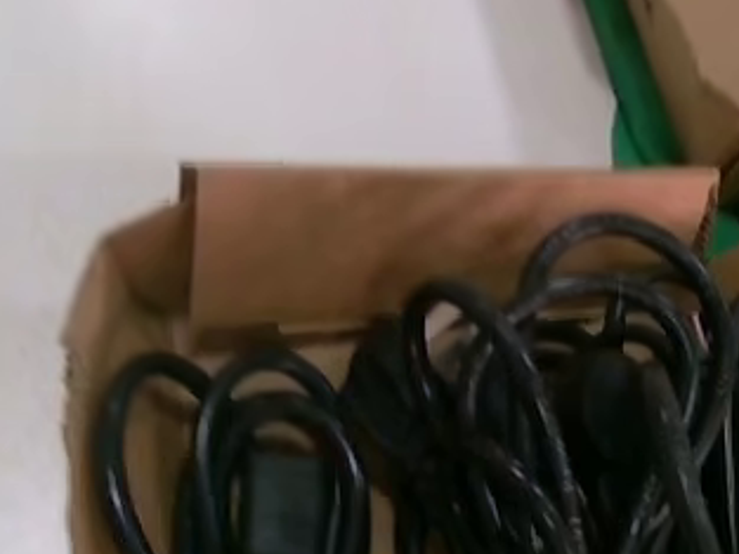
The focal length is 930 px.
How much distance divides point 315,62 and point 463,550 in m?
0.199

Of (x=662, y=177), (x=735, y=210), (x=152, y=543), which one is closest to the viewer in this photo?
(x=152, y=543)

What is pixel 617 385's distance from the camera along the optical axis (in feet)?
0.833

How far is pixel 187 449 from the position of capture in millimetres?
262

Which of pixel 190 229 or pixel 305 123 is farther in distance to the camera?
pixel 305 123

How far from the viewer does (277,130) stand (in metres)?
0.340

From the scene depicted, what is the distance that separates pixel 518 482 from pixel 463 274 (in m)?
0.079

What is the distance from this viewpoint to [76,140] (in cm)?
31.9

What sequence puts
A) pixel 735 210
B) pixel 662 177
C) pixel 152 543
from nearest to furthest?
pixel 152 543 < pixel 662 177 < pixel 735 210

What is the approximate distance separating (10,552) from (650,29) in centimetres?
28.7

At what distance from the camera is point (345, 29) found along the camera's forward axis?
37.2 cm

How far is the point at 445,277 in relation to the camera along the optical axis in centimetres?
28.6

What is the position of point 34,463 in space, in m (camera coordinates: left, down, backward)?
(0.091, 0.051, -0.262)

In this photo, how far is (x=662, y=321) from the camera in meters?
0.265

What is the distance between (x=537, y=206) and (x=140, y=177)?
0.132 metres

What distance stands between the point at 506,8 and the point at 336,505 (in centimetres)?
24.1

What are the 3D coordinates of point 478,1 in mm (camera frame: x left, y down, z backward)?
(-47, -118, -398)

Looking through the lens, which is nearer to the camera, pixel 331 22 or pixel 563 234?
pixel 563 234

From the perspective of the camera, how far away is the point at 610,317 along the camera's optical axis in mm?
278

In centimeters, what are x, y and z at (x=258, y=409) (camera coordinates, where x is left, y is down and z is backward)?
(3.0, 3.7, -26.1)

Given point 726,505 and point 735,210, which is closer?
point 726,505

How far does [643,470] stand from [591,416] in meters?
0.023

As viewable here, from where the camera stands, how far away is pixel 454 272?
286 mm
